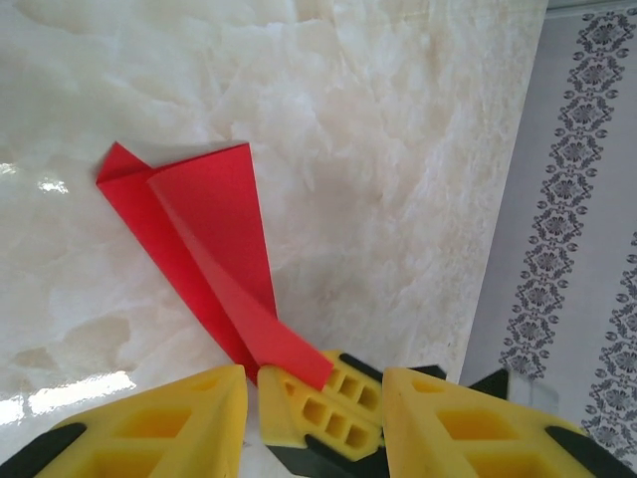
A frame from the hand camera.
Horizontal and vertical move so the jaws point at the red paper at <191, 209>?
[a] right: 5.5 cm; up: 0.9 cm
[b] left: 5.5 cm; up: 0.9 cm
[b]
How far must I push the gripper forward so the fingertips line up with the red paper at <191, 209>?
[a] 9.3 cm
[b] 19.5 cm
[a]
